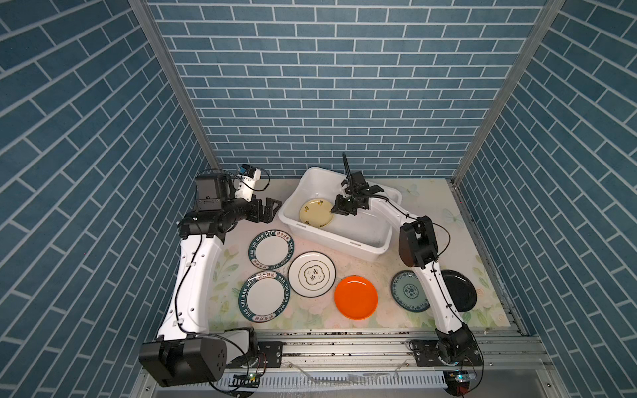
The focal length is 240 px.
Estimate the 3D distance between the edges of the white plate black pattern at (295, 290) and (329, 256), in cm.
17.6
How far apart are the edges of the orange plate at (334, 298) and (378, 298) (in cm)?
15.3
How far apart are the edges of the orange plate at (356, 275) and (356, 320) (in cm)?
15.8
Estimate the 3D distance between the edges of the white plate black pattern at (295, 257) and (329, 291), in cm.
18.1
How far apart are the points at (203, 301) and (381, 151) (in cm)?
94.1
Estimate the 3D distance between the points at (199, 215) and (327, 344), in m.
0.574
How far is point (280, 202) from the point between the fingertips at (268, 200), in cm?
5.4
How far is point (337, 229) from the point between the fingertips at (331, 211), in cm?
8.4
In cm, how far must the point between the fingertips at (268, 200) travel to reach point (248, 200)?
10.5
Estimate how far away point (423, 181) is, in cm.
125.4
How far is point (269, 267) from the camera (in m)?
0.923
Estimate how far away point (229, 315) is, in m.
0.829
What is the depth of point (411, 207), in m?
1.146
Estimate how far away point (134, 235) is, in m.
0.697
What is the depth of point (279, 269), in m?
0.927
